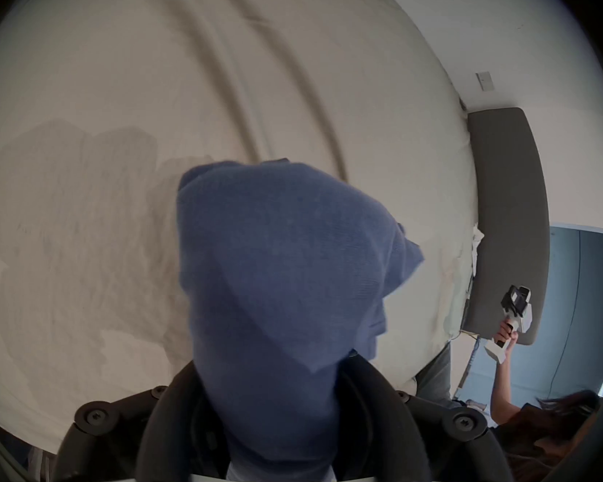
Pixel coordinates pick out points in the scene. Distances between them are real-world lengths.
[request] Distance from point x=140, y=93 to point x=455, y=265?
[reply] 80.0 cm.
[request] Please tell me the depth of point x=236, y=84 as seen from the camera.
[reply] 12.7 cm.
[request] What distance separates point x=248, y=70 from the camera?
[reply] 12.8 cm.
[request] I'd like to know which is nearer the camera: point x=455, y=265 or point x=140, y=93.
[reply] Point x=140, y=93.
[request] Can you tell if point x=448, y=202 is more than 72 cm away from the camera? True or false?
[reply] False.
[request] Work out how far point x=448, y=202 is from point x=236, y=84.
[reply] 54.4 cm.
[request] Between point x=248, y=70 and point x=218, y=92, what's the distance?
[reply] 3.5 cm.
[request] Point x=218, y=92 — depth?
[reply] 12.1 cm.
